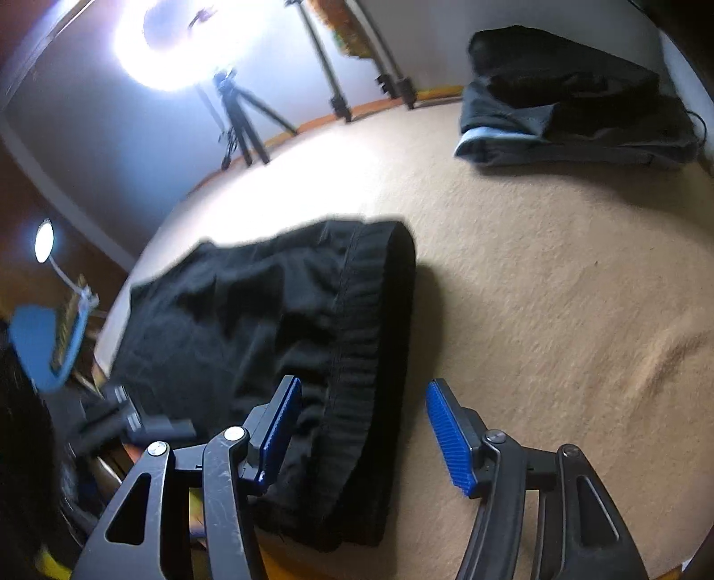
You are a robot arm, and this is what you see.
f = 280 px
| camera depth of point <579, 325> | 0.11 m. |
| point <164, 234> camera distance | 0.53 m. |
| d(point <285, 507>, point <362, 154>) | 0.33 m. |
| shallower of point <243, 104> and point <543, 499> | Point <543, 499>. |
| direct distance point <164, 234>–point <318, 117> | 0.45 m. |
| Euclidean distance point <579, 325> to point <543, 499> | 0.10 m. |
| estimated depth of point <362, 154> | 0.28 m. |
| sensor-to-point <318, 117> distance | 0.46 m. |
